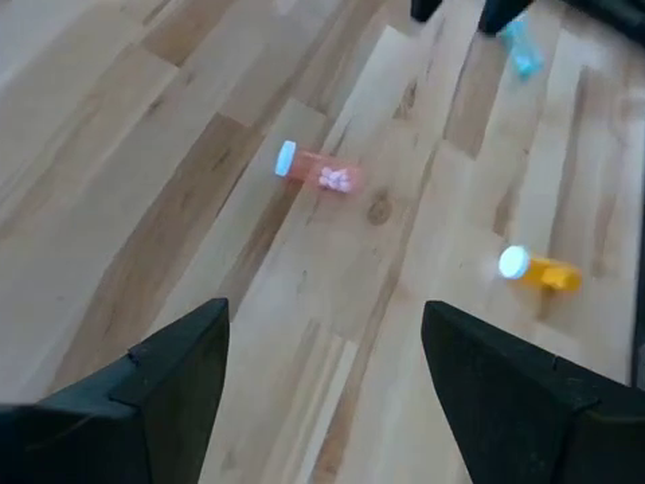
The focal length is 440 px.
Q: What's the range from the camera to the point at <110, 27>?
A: About 13 in
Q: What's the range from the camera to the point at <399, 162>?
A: About 15 in
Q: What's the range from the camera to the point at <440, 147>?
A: About 16 in
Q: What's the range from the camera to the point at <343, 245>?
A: About 13 in
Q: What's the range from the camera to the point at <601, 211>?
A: About 17 in
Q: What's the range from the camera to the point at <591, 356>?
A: About 15 in
